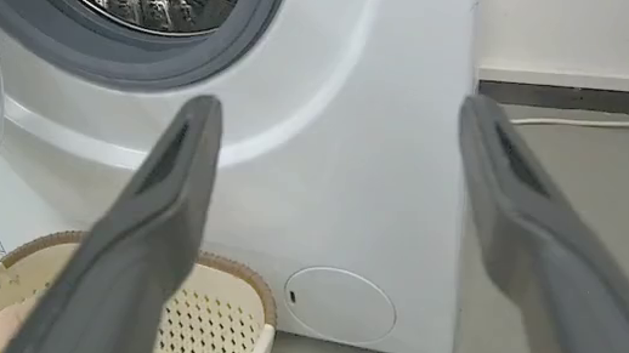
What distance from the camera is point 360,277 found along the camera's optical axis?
0.579 m

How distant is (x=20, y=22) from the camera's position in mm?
525

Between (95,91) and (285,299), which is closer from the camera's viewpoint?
(95,91)

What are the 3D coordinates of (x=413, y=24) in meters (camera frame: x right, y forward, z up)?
(0.067, 0.397, 0.104)

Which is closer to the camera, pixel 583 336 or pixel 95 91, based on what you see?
pixel 583 336

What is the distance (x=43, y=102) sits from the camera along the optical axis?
1.899 ft

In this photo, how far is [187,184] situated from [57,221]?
629 millimetres

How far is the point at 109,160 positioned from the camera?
0.581 m

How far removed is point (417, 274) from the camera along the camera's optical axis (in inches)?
21.88

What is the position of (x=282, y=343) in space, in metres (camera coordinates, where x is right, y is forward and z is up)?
(-0.036, 0.697, -0.182)

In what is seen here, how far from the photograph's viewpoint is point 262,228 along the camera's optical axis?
22.59 inches

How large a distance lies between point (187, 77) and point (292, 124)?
0.101 meters

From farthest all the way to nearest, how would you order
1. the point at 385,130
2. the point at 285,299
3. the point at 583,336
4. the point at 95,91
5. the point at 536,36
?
the point at 536,36 > the point at 285,299 > the point at 95,91 > the point at 385,130 > the point at 583,336

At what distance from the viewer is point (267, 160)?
51.8 centimetres

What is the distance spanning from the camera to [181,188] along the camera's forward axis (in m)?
0.092

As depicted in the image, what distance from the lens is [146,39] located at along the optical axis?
0.579 meters

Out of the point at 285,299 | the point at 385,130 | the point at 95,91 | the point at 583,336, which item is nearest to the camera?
the point at 583,336

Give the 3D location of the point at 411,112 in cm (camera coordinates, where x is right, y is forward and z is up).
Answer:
(7.1, 44.4, 4.9)

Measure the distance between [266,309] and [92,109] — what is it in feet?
0.807

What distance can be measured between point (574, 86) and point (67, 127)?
764 millimetres

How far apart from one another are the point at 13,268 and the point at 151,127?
208 mm

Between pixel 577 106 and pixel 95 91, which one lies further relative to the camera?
pixel 577 106
